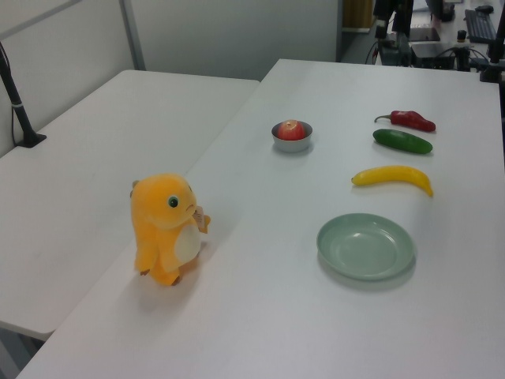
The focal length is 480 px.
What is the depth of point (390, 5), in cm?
96.4
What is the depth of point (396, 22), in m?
1.052
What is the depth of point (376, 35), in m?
0.995
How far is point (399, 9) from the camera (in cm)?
103.9
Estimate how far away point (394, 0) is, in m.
0.967
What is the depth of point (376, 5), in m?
0.949
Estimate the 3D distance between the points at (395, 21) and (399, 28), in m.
0.018
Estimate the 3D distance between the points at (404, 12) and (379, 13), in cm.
11.8
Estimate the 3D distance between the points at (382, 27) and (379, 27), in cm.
0.5
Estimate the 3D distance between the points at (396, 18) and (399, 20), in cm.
0.9
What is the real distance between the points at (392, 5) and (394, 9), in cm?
0.9
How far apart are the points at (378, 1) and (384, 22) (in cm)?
4.5
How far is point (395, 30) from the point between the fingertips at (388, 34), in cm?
4.3
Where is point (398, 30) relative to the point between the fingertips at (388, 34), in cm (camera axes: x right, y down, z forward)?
3.0, -1.7, 2.7
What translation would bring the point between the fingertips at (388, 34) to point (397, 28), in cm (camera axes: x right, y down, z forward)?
2.7, -2.2, 2.7
